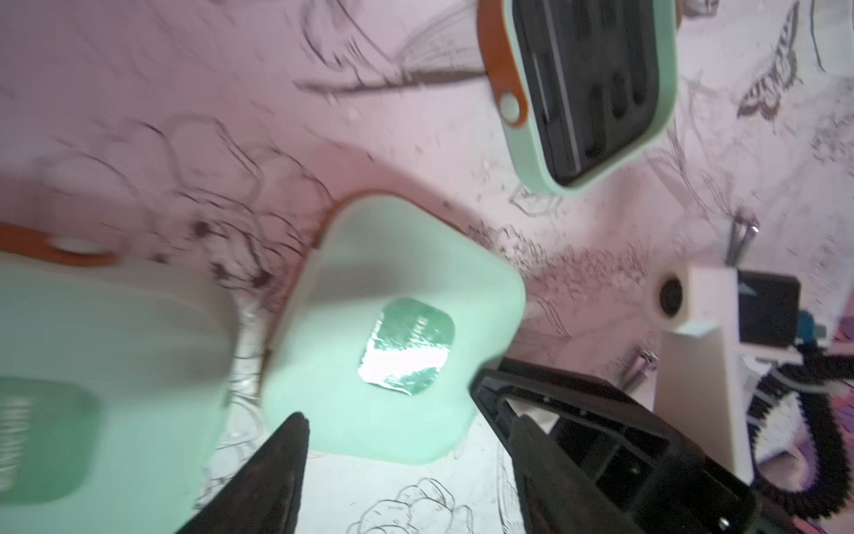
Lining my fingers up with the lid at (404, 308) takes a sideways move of 0.3 centimeters left.
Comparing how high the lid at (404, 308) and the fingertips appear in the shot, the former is higher.
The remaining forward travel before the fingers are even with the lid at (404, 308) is 4.1 centimeters.
